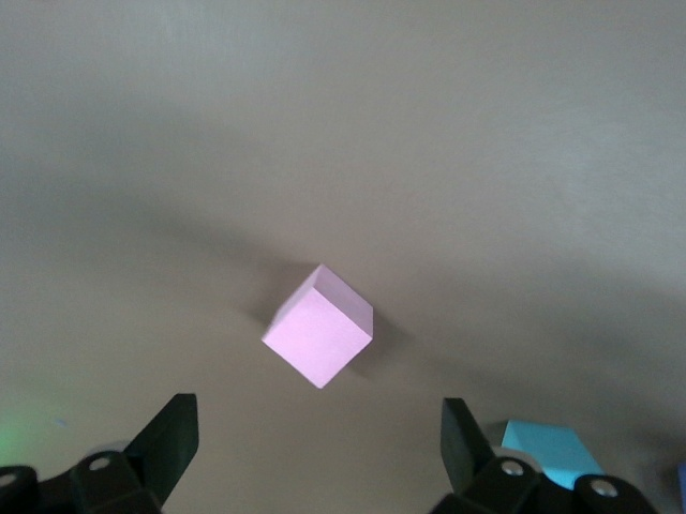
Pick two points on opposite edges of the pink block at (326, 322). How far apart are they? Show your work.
Real size: about 7.9 cm
Edges: (291, 363), (354, 291)
Size in the image = sqrt((354 - 291)^2 + (363 - 291)^2) = 96 px
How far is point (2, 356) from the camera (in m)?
0.41
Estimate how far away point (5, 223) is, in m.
0.37
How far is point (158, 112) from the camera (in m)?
0.34
